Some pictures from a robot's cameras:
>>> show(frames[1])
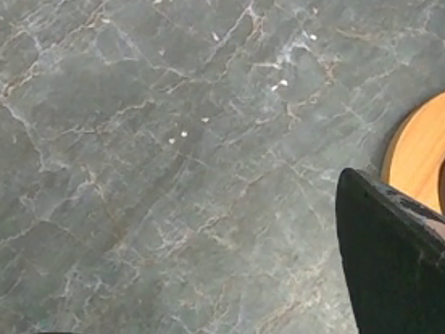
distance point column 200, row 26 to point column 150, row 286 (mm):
137
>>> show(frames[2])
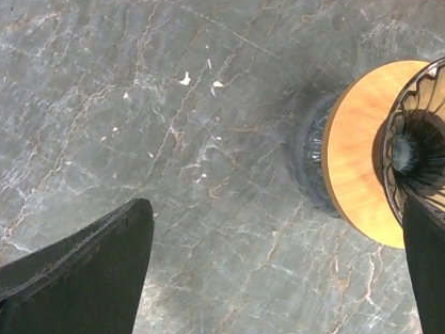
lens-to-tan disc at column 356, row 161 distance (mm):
274
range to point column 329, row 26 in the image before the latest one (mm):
383
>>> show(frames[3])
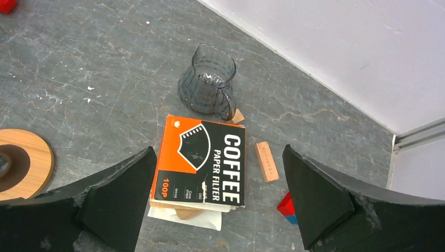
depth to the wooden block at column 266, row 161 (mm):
420
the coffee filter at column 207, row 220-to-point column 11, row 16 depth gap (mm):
64
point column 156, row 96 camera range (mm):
434
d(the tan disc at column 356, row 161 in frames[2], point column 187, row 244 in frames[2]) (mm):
157
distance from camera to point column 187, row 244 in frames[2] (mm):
369
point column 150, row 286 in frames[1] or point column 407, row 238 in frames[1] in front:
point column 407, row 238 in frames[1]
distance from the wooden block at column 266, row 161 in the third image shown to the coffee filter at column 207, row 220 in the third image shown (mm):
149
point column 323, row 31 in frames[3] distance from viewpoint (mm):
495
